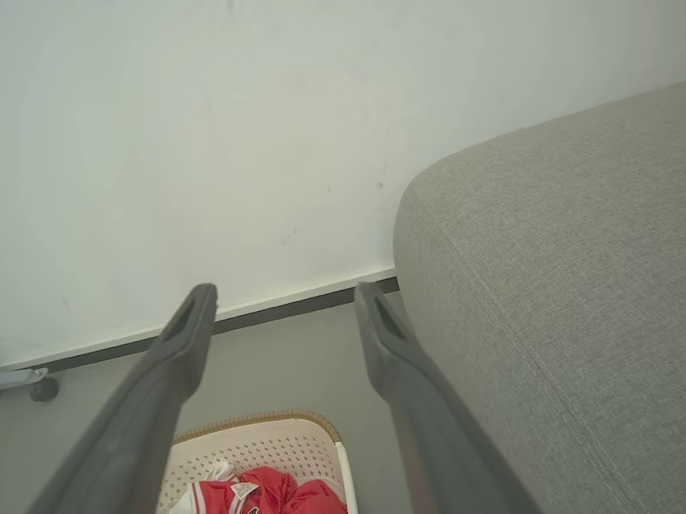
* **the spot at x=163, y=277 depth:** 70 cm
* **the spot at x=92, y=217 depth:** 62 cm
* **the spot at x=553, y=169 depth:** 36 cm
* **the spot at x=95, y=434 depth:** 6 cm
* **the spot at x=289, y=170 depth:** 62 cm
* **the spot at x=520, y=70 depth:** 57 cm
